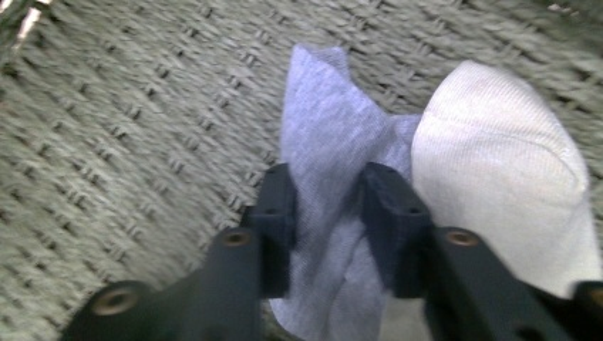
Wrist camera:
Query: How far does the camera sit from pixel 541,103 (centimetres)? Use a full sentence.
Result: The camera is separated from pixel 541,103 by 8.8 cm.
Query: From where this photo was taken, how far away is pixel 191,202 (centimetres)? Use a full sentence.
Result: Pixel 191,202 lies at roughly 12.1 cm from the camera.
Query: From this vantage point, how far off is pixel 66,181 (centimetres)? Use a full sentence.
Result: The depth of pixel 66,181 is 12.6 cm.
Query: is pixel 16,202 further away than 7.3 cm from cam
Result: Yes
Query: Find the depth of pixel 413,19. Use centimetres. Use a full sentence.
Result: The distance between the camera and pixel 413,19 comes out to 11.3 cm.
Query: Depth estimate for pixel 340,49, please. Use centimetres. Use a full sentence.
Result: Pixel 340,49 lies at roughly 11.6 cm from the camera.
